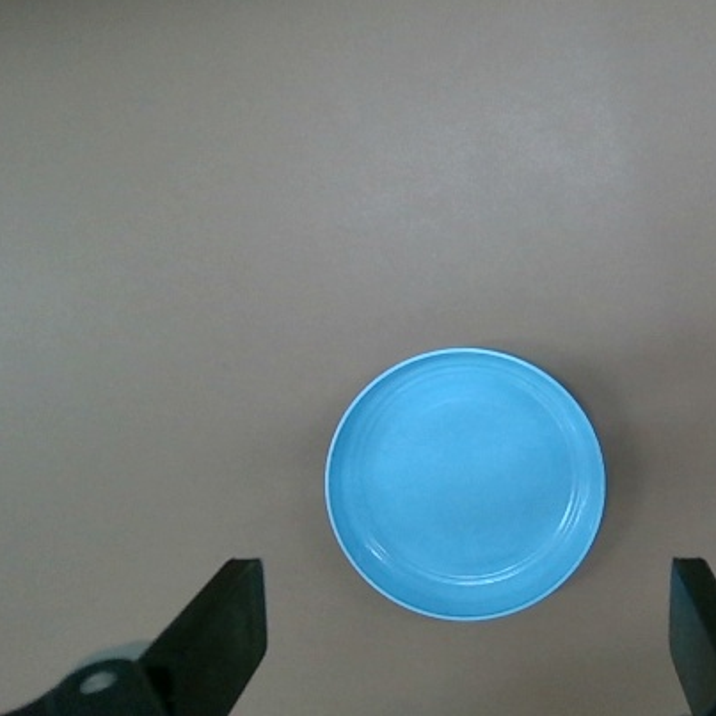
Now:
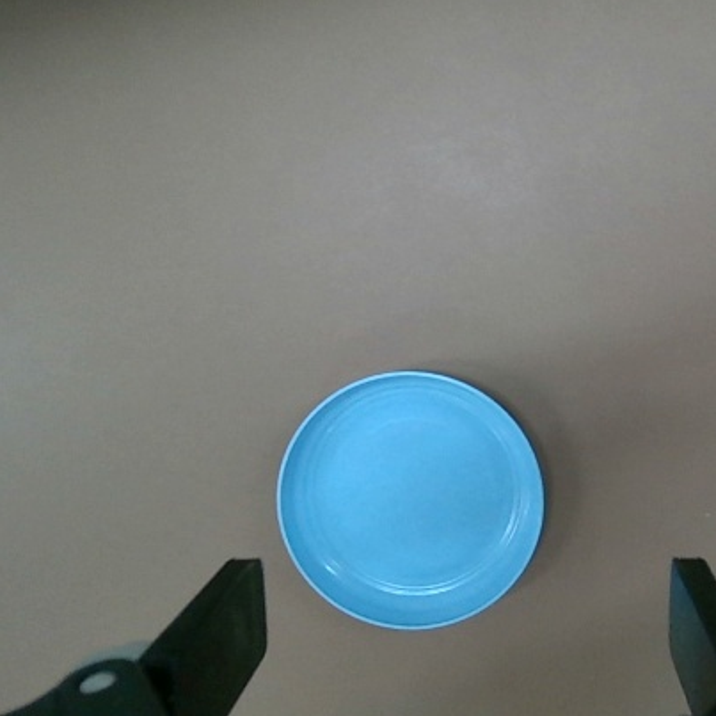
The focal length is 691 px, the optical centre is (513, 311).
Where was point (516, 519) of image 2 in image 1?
[571, 513]
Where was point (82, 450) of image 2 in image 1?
[123, 403]
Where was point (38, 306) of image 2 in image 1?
[92, 249]
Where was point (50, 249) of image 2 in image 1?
[110, 190]
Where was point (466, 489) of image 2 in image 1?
[522, 478]
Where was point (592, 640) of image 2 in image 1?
[637, 647]
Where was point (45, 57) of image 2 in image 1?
out of view
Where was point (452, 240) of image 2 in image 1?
[531, 217]
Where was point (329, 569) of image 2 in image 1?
[371, 550]
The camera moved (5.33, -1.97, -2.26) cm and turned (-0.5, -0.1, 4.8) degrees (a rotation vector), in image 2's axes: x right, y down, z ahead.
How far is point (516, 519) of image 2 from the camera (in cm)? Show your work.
Match in image 1: (571, 513)
Lens distortion: small
Without the rotation = (571, 513) rotated by (0.5, 0.1, -4.8) degrees = (588, 501)
Disparity in x = 588 - 516 = 72 px
Pixels from centre = 588 - 513 = 75 px
Depth = (focal length * move right - pixels from centre * move ahead) / disparity = (691 * 5.33 - 75 * (-2.26)) / 72 = (3683.03 - (-169.5)) / 72 = 3852.53 / 72 = 53.5 cm
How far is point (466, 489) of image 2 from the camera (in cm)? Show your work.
Match in image 1: (522, 478)
Lens distortion: small
Without the rotation = (522, 478) rotated by (0.5, 0.1, -4.8) degrees = (537, 470)
Disparity in x = 537 - 466 = 71 px
Pixels from centre = 537 - 513 = 24 px
Depth = (focal length * move right - pixels from centre * move ahead) / disparity = (691 * 5.33 - 24 * (-2.26)) / 71 = (3683.03 - (-54.24)) / 71 = 3737.27 / 71 = 52.6 cm
